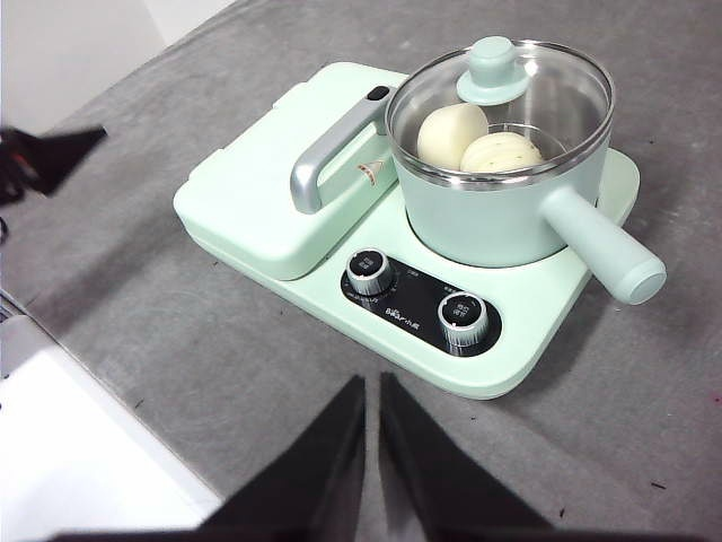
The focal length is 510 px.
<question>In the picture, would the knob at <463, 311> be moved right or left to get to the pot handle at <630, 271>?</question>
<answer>Right.</answer>
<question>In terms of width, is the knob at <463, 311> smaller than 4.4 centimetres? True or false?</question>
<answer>True.</answer>
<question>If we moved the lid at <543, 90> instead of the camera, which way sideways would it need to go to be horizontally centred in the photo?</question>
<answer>Left.</answer>
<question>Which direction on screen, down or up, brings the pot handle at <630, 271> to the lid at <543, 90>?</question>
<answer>Up.</answer>
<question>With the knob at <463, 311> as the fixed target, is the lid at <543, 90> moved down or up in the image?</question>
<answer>Down.</answer>
